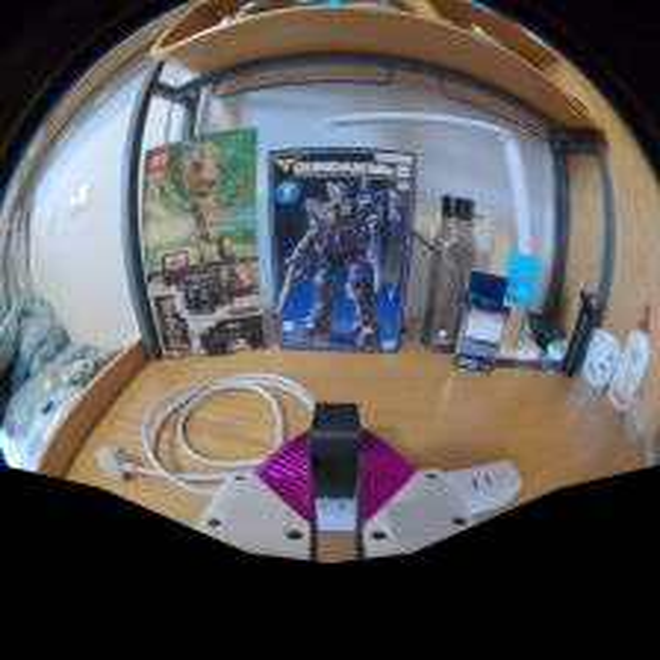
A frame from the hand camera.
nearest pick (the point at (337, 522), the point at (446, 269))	point at (337, 522)
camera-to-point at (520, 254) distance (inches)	11.9
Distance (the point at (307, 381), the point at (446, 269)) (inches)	10.3
